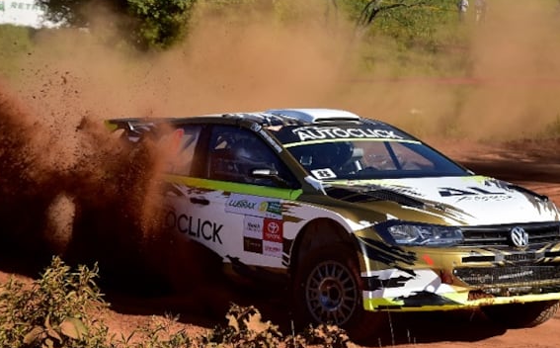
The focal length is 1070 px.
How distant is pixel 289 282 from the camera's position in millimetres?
7884

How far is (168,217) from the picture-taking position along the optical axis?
29.5 ft

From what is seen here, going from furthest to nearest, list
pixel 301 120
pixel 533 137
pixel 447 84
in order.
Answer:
1. pixel 447 84
2. pixel 533 137
3. pixel 301 120

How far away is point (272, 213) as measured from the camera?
800 centimetres

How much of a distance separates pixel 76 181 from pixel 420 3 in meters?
28.6

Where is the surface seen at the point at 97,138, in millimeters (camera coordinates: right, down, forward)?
(-1693, -325, 9913)

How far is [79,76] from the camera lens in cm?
2171

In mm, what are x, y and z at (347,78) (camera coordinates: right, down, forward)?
(1777, -2522, 28261)

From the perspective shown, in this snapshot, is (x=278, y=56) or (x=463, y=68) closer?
(x=278, y=56)

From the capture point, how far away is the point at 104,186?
9465mm

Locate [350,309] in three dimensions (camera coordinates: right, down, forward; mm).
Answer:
(483, 935, 7345)

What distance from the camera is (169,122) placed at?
31.0 ft

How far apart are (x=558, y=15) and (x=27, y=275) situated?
98.9 ft

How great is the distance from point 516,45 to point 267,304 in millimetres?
26878

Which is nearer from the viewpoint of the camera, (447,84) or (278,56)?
(278,56)

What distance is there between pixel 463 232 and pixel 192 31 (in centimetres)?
2096

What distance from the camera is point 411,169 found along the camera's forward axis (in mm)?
8438

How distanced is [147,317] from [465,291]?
249 centimetres

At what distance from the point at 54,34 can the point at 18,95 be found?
20150mm

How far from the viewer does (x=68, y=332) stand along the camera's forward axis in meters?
5.94

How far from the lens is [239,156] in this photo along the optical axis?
8.60 metres

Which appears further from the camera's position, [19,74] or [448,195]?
[19,74]

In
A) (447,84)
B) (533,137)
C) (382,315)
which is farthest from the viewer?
(447,84)
